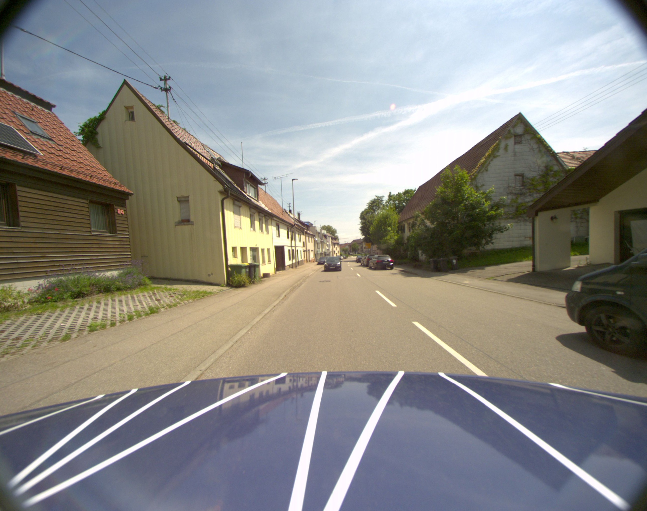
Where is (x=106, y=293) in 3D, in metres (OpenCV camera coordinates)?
(-6.65, 1.09, 6.93)

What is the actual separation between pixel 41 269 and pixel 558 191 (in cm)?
1756

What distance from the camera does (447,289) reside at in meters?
10.1

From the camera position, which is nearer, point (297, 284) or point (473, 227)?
point (297, 284)

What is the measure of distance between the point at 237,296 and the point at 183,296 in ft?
5.87

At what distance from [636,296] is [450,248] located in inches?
655

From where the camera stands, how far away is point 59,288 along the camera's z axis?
19.7 ft

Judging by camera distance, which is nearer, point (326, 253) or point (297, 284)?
point (297, 284)

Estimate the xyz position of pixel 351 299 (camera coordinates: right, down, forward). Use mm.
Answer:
(999, 1544, 8472)

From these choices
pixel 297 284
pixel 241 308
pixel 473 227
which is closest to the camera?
pixel 241 308

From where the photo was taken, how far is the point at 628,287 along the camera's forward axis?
10.00 ft

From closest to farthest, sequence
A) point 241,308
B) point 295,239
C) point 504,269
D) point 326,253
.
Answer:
point 241,308 < point 504,269 < point 295,239 < point 326,253

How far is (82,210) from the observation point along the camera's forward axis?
696cm

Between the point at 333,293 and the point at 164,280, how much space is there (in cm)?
767

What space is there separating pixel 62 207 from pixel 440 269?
17804mm

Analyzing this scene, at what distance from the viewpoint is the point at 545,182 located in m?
16.4

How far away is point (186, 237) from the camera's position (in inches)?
399

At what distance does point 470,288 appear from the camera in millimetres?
10069

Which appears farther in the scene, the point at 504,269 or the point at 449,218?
the point at 449,218

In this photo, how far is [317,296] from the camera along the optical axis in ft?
30.1

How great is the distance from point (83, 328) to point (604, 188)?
59.1 feet

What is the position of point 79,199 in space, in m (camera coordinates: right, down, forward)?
(-7.44, -1.78, 6.87)

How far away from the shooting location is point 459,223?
55.3 feet
